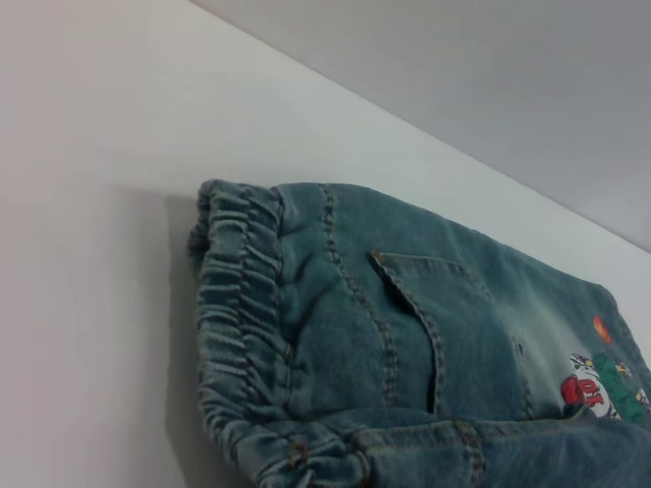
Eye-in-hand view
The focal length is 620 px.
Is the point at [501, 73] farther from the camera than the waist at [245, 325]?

yes

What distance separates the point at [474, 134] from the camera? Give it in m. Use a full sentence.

The point at [474, 134] has a depth from the camera of 0.532 meters.

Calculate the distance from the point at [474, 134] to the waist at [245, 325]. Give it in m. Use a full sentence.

The point at [474, 134] and the waist at [245, 325] sit about 0.356 meters from each other.

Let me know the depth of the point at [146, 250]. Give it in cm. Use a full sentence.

The distance between the lens and the point at [146, 250] is 26.3 centimeters.

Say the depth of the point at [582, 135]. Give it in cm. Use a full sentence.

The camera sees the point at [582, 135] at a depth of 55.5 centimeters.

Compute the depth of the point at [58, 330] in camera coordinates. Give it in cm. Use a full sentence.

The point at [58, 330] sits 22.1 centimeters from the camera.

